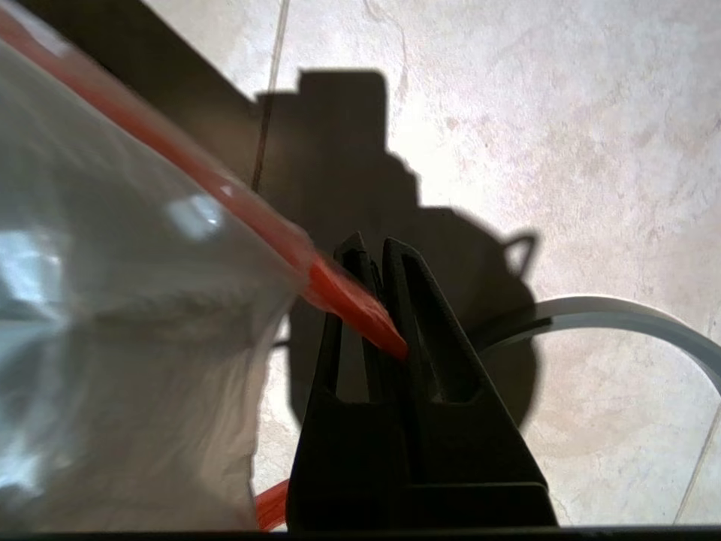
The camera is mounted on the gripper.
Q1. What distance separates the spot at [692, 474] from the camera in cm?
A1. 32.0 cm.

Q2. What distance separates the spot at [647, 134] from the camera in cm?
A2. 26.8 cm.

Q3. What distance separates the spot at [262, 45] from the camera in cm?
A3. 24.8 cm.

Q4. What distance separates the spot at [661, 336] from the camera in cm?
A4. 29.5 cm.

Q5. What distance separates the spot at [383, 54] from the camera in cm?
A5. 25.2 cm.

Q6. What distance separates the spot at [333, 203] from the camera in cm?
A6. 26.8 cm.

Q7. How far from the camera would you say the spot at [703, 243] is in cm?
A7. 28.5 cm.

